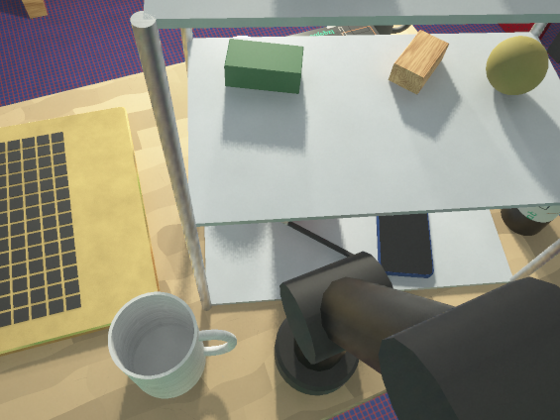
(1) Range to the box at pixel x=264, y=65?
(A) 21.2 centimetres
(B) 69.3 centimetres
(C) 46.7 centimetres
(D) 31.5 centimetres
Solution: C
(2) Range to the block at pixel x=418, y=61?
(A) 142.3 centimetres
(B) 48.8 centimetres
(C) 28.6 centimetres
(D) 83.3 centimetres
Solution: B
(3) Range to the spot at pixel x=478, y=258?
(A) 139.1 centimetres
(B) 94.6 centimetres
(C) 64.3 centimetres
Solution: C
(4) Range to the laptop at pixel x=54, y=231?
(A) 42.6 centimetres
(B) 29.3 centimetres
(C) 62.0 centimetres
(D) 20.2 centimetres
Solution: C
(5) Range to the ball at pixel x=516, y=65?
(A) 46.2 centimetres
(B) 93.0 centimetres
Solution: A
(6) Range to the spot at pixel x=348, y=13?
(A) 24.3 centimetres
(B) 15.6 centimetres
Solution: A
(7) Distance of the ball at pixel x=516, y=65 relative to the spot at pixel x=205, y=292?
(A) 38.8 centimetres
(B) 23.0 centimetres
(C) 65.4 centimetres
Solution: A
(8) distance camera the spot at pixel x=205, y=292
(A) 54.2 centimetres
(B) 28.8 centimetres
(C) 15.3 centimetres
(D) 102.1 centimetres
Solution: A
